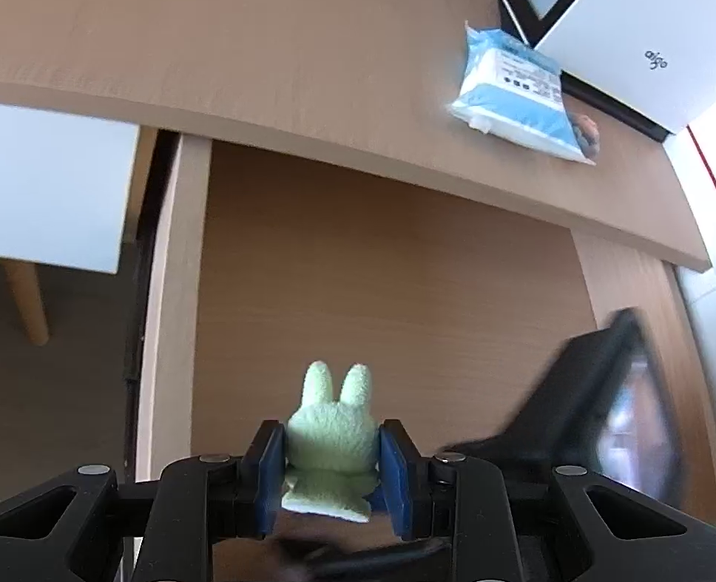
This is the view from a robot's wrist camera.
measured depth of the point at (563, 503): 0.08 m
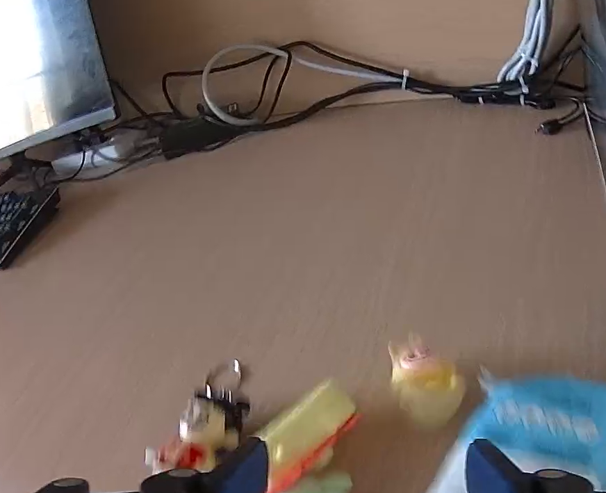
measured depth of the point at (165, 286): 0.33 m
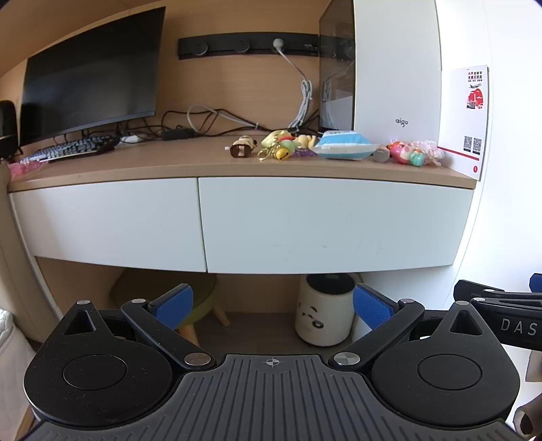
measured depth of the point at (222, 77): 0.72 m
